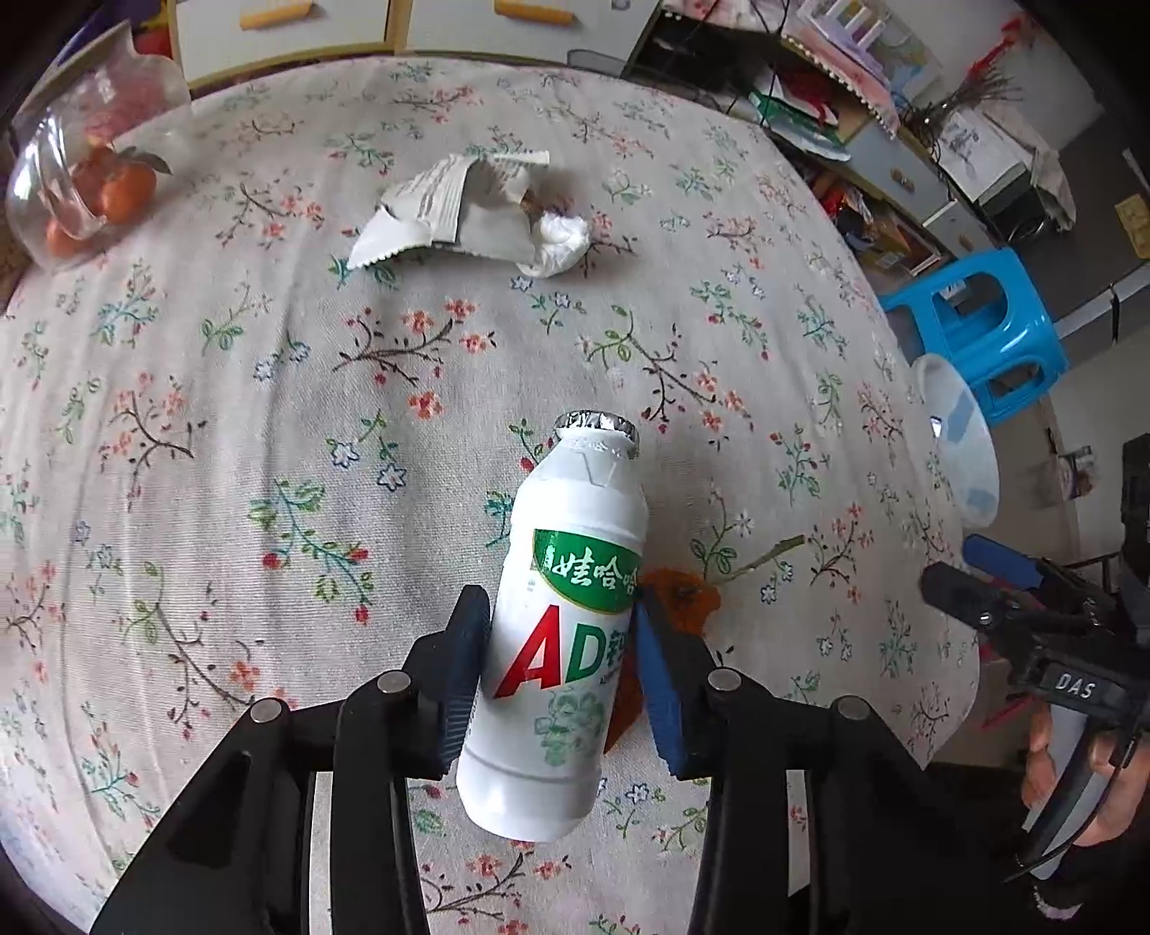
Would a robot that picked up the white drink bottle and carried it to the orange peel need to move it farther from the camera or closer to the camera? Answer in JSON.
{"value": "farther"}
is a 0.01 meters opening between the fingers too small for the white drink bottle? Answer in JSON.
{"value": true}
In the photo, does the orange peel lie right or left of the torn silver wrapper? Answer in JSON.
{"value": "right"}
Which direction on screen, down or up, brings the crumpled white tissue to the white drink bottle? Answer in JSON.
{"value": "down"}
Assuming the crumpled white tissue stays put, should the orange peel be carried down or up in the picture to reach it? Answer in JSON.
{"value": "up"}
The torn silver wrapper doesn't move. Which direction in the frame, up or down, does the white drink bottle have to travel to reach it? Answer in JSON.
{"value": "up"}
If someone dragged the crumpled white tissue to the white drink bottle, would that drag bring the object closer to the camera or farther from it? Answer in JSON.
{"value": "closer"}
